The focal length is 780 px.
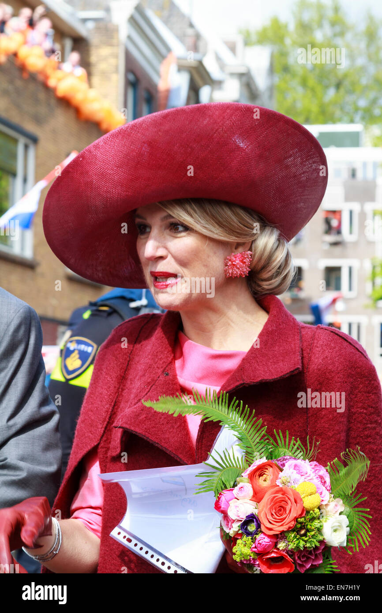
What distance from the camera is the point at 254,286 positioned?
2459mm

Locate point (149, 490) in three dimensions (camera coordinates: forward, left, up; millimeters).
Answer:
(1922, 103, -455)

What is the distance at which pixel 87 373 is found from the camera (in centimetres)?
369

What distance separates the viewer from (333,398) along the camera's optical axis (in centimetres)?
214

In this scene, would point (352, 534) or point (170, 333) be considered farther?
point (170, 333)

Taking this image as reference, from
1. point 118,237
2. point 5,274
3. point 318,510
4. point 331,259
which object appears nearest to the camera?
point 318,510

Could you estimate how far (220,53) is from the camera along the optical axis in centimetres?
3000

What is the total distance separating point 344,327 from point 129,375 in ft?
107

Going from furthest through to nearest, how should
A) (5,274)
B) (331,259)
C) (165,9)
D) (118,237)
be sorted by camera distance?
(331,259) → (165,9) → (5,274) → (118,237)

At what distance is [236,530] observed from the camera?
1729 millimetres

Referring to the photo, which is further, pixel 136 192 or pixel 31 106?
pixel 31 106

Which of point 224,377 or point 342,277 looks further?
point 342,277

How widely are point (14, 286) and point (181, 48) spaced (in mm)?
12976

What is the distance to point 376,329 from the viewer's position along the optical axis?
33.0 m

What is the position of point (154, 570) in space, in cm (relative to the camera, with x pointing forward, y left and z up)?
(210, 10, -71)

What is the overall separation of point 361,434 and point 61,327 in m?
12.4

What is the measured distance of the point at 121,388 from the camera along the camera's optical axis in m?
2.35

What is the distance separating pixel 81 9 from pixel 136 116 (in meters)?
3.92

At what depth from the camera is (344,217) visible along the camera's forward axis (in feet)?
116

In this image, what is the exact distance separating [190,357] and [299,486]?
0.74m

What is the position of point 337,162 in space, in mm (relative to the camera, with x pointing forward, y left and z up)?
(33062, -6218, 6124)

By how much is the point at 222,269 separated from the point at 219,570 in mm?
852

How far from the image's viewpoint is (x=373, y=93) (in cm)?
3281
